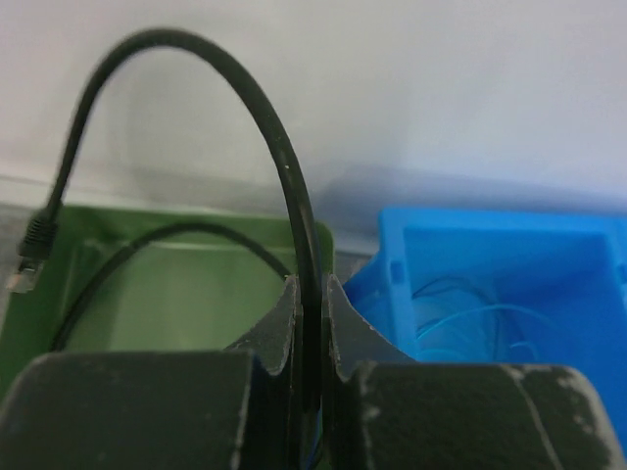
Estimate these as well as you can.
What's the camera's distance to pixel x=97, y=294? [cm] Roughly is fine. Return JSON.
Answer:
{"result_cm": 26}
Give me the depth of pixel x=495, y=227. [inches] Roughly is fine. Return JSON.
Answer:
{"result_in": 8}
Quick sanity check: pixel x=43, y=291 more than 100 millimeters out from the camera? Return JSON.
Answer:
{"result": true}
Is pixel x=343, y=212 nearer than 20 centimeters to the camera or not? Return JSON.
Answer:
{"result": false}
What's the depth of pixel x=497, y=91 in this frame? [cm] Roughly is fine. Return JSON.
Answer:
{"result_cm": 17}
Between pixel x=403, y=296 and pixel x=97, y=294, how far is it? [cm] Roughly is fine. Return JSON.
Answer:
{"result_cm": 21}
